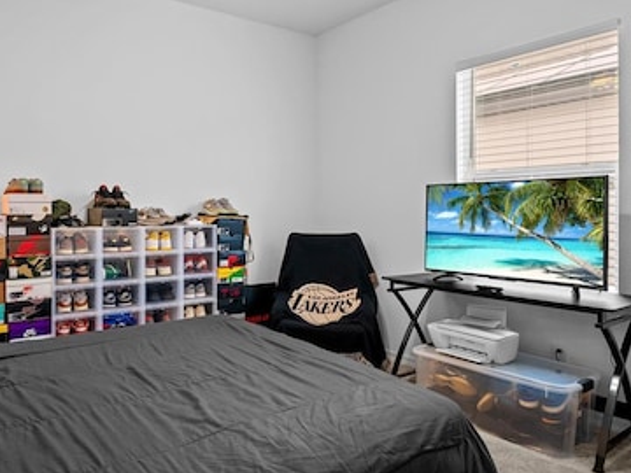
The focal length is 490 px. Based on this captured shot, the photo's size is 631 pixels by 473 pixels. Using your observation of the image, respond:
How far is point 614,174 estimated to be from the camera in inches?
116

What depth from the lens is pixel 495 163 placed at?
11.2 feet

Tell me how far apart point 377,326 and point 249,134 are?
180 cm

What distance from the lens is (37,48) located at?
9.30 ft

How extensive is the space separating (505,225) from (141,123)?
2.44 m

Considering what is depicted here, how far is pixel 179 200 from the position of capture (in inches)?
142

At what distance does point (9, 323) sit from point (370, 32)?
3359 millimetres

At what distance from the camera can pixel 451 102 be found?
140 inches

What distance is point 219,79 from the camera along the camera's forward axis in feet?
12.5

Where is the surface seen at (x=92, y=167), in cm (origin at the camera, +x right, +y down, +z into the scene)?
(-154, -47, 313)

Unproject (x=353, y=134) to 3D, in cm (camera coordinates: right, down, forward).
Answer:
(29, -87, 419)

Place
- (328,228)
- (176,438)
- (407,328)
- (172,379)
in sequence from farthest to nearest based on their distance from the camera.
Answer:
1. (328,228)
2. (407,328)
3. (172,379)
4. (176,438)

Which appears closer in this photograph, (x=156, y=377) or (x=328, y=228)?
(x=156, y=377)

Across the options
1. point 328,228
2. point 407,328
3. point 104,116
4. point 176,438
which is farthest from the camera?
point 328,228

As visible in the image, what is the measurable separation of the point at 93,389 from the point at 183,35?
9.40 ft

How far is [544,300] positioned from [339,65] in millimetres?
2517

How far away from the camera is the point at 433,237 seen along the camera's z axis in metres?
3.34

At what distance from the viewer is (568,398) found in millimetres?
2686

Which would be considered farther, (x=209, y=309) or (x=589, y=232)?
(x=209, y=309)

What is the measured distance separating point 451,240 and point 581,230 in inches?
27.8

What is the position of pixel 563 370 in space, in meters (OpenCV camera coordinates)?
(1.28, 0.70, 3.02)

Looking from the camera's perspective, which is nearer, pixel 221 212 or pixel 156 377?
pixel 156 377

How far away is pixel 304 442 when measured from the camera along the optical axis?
1.35m
